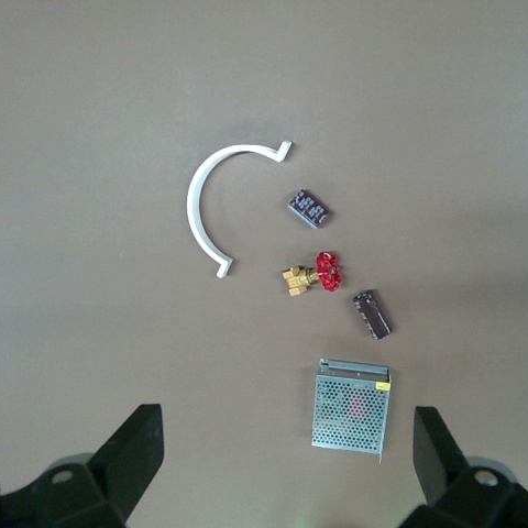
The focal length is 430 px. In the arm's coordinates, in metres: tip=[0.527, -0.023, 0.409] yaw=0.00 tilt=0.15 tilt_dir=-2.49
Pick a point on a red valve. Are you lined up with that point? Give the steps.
Red valve: at (329, 268)
Where the gripper would land: (343, 259)
Error right in the picture ≈ -0.016 m
Error up in the picture ≈ -0.006 m
Picture right, in the arm's axes = (cos(yaw), sin(yaw)) = (cos(0.00), sin(0.00)) = (1.000, 0.000)
Picture up, in the arm's axes = (-sin(yaw), cos(yaw)) = (0.000, 1.000)
Move = error right * picture right + error up * picture up = -0.016 * (1.000, 0.000) + (-0.006) * (0.000, 1.000) = (-0.016, -0.006) m
New position = tip + move = (0.527, -0.023) + (-0.016, -0.006) = (0.511, -0.029) m
Distance to move = sqrt((-0.016)^2 + (-0.006)^2) = 0.017 m
Lined up (within 0.02 m)? 0.017 < 0.02, so yes
